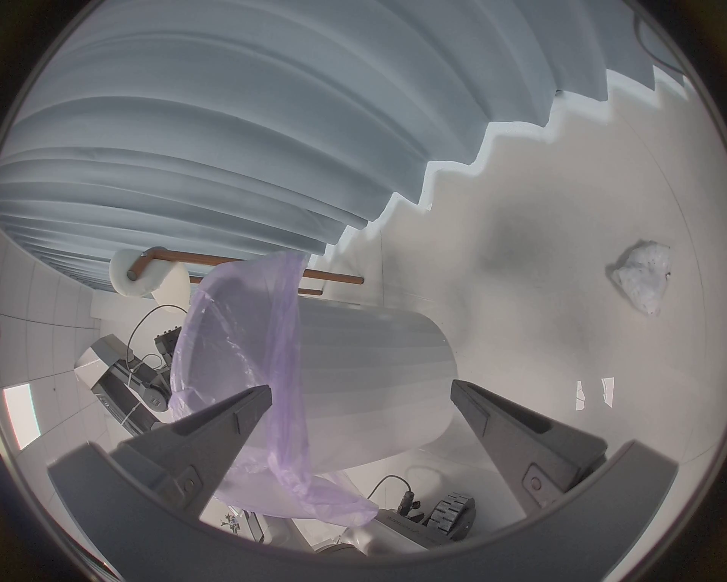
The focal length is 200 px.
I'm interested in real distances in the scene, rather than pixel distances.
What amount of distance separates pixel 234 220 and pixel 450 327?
2.792 feet

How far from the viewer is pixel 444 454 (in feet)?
1.25

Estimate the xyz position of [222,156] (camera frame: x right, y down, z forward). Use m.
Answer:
(-0.345, -0.331, 0.358)

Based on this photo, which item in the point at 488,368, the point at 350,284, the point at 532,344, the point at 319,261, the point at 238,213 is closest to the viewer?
the point at 532,344

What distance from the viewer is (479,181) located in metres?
0.41

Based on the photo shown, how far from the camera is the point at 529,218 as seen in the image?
31.5 centimetres

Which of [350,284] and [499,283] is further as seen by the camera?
[350,284]

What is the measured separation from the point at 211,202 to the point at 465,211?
2.584 feet

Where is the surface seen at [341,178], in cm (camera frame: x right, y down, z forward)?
(-6.2, -33.5, 53.2)

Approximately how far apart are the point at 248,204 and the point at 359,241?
0.45 m

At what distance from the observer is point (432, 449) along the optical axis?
0.41 metres

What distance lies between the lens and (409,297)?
559 millimetres

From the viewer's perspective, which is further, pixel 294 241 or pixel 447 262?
pixel 294 241

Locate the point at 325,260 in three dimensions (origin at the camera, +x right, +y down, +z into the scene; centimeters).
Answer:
(-19.0, -16.0, 99.8)

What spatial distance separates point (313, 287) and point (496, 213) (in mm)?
909

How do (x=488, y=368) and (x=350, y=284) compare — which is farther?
(x=350, y=284)

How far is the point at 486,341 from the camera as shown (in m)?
0.37

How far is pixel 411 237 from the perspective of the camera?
1.901ft

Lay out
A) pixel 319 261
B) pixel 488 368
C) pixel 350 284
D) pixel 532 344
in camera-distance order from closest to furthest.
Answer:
pixel 532 344, pixel 488 368, pixel 350 284, pixel 319 261

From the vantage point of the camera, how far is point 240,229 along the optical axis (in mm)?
715

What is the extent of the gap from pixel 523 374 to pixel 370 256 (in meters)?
0.59

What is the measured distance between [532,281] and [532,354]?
5.50 inches

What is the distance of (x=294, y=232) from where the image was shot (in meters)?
0.75
